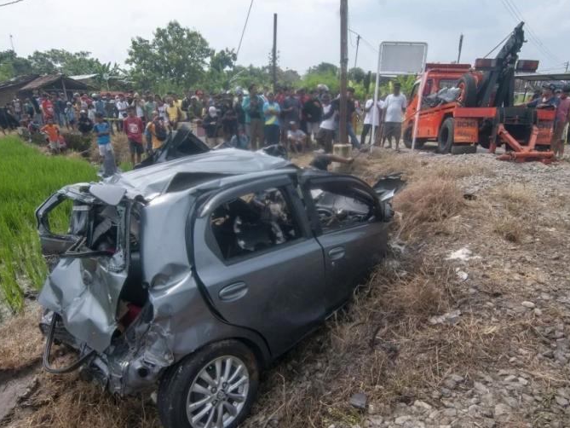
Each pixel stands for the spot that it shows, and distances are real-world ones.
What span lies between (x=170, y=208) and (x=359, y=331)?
1.80 m

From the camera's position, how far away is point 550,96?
33.7ft

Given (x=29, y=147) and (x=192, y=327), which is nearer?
(x=192, y=327)

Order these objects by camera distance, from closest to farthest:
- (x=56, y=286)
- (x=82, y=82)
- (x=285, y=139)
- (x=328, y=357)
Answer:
(x=56, y=286), (x=328, y=357), (x=285, y=139), (x=82, y=82)

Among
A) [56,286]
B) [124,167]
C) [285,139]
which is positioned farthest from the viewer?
[285,139]

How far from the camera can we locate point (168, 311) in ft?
6.75

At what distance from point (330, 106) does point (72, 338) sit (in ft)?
28.8

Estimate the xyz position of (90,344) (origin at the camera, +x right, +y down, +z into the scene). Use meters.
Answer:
(-1.12, 0.75, 2.17)

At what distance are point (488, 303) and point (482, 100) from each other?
7475 millimetres

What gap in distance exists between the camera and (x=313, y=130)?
11.1 meters

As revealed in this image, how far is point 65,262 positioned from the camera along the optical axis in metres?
2.70

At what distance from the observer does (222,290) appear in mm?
2265

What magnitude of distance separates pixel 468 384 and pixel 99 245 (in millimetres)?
2670

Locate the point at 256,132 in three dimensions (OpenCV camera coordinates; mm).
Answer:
(-795, -2269, 10751)

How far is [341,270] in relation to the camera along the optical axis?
3167 mm

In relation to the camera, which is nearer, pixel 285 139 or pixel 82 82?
pixel 285 139

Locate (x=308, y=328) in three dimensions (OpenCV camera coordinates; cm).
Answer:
(18, 88, 299)

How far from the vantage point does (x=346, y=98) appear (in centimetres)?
898

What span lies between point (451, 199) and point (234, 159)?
325 centimetres

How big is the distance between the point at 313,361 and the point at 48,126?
1383 centimetres

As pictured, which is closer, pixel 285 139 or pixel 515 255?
pixel 515 255

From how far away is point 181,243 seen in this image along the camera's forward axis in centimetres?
219

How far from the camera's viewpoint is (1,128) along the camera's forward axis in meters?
18.5
